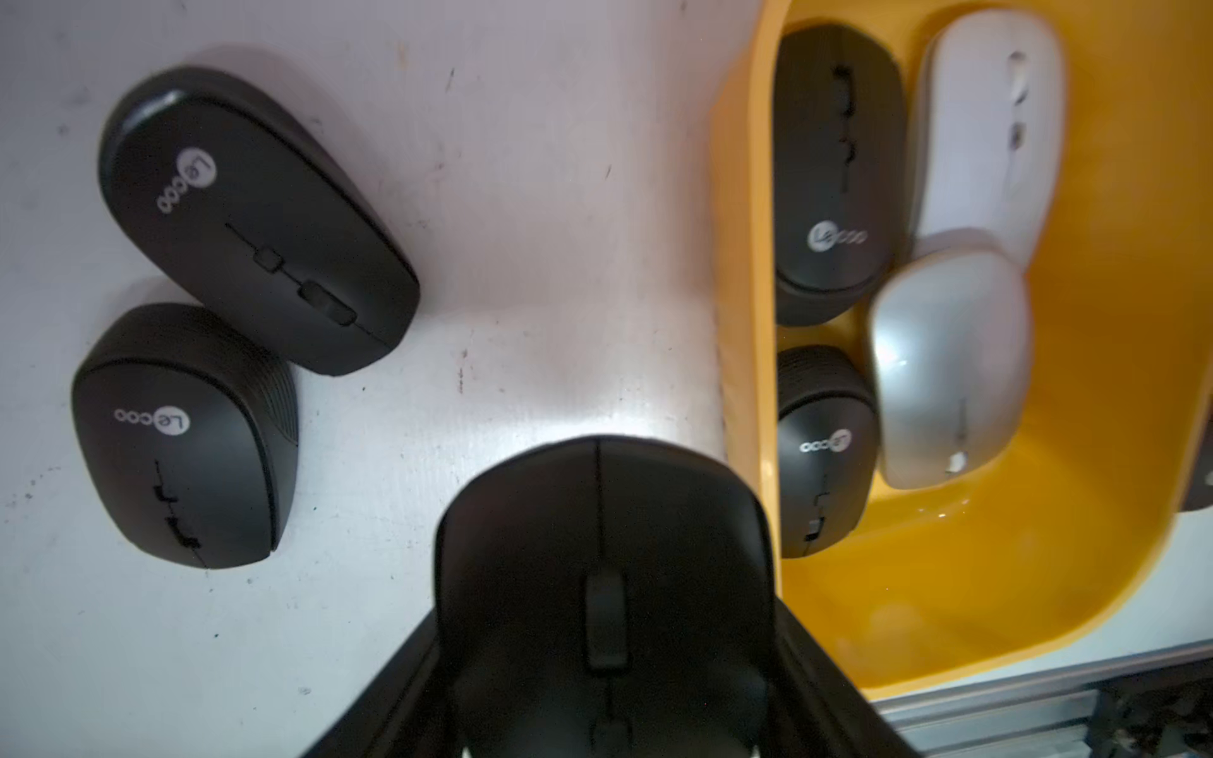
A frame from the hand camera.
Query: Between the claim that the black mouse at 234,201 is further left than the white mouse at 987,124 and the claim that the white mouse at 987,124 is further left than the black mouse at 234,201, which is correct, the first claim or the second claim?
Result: The first claim
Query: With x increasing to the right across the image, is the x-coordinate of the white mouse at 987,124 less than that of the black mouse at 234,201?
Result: No
